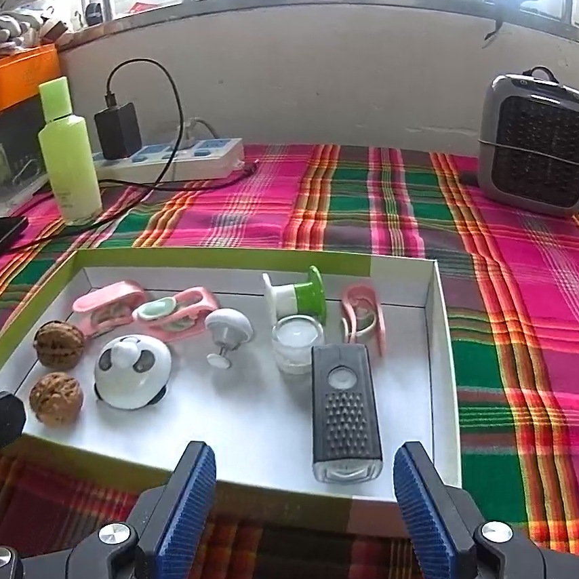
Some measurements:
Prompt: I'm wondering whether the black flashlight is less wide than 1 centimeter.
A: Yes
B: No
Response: B: No

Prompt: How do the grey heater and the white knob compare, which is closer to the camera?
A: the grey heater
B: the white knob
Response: B: the white knob

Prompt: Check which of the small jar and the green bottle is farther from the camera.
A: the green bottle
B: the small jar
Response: A: the green bottle

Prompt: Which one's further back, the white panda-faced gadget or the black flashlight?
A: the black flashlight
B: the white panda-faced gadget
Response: B: the white panda-faced gadget

